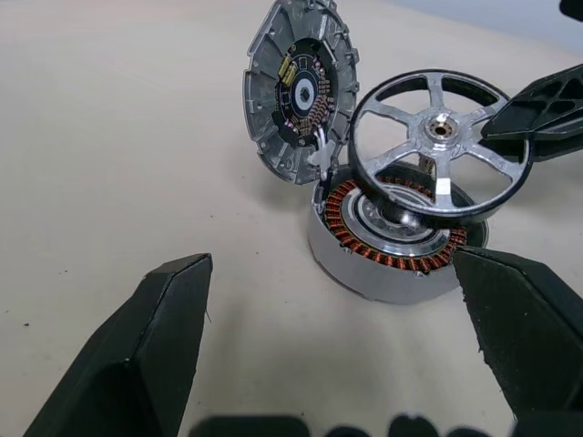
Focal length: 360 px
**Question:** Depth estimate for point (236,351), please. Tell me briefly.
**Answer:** In camera coordinates, point (236,351) has a depth of 0.147 m.

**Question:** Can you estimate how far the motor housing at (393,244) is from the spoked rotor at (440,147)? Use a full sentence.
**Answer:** Measured in 3D, the distance from the spoked rotor at (440,147) to the motor housing at (393,244) is 0.050 m.

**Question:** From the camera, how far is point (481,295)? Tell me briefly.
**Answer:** The photo places point (481,295) at a depth of 0.090 m.

